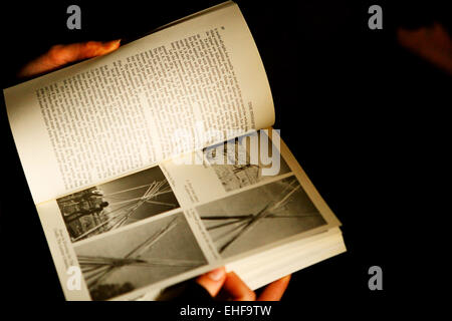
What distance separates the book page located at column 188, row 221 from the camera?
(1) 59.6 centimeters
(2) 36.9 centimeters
2
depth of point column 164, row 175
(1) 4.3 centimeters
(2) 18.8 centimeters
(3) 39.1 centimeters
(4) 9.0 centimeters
3
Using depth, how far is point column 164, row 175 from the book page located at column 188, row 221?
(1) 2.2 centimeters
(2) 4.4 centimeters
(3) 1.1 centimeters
2
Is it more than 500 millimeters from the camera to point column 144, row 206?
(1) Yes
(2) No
2
